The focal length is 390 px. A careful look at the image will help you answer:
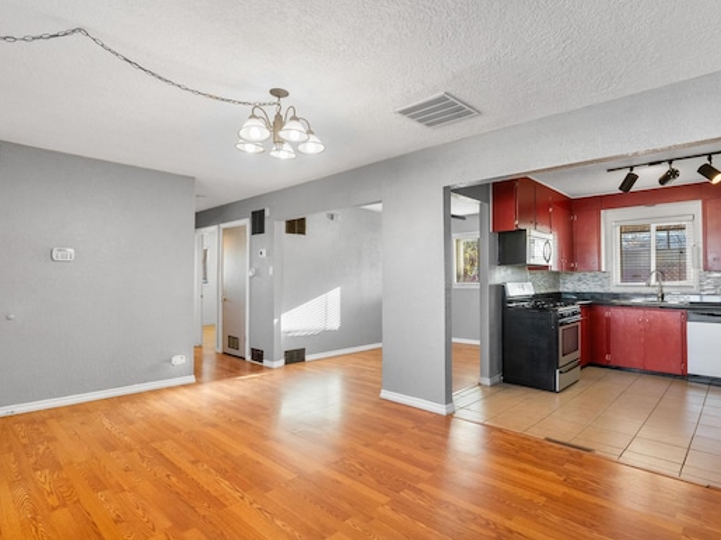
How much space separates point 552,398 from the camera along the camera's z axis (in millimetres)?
4170

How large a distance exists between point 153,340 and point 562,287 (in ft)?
20.1

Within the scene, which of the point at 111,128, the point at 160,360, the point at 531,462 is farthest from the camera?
the point at 160,360

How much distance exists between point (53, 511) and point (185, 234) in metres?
3.45

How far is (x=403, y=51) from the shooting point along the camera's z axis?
90.5 inches

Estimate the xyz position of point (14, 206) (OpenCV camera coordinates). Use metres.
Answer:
(-3.43, -0.63, 4.09)

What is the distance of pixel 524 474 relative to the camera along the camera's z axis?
2554 millimetres

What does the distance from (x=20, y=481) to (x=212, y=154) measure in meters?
3.13

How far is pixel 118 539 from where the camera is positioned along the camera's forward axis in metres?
2.03

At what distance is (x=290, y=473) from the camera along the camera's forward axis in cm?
266

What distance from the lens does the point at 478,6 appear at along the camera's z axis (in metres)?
1.91

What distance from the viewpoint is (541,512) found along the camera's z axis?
2.14 m

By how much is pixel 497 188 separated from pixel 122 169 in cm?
449

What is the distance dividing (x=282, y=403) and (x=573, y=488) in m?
2.80

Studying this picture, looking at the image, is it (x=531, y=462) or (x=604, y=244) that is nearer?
(x=531, y=462)

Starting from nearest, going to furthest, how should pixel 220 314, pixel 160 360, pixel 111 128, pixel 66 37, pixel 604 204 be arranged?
pixel 66 37 → pixel 111 128 → pixel 160 360 → pixel 604 204 → pixel 220 314

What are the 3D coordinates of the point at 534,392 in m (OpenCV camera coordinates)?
(1.99, 1.40, 4.39)

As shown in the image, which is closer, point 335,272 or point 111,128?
point 111,128

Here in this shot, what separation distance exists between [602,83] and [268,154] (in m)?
3.11

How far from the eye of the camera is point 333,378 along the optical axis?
520cm

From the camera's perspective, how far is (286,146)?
2877 mm

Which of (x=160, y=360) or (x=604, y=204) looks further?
(x=604, y=204)

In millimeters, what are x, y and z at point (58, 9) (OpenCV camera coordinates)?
(-1487, -1288, 2023)
